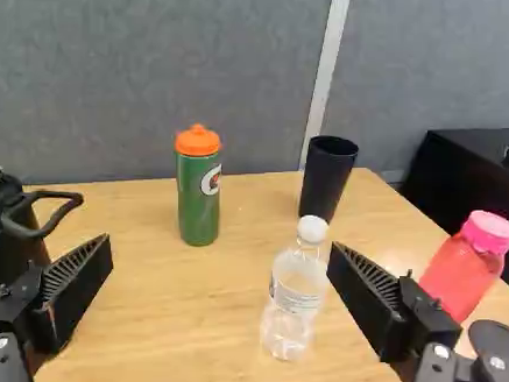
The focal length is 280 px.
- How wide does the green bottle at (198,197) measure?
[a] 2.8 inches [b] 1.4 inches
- [a] 2.8 inches
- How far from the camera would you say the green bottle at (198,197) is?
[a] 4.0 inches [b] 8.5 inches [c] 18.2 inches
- [c] 18.2 inches
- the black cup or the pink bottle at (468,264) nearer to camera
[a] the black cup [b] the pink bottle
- [b] the pink bottle
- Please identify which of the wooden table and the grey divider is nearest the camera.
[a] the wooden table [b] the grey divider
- [a] the wooden table
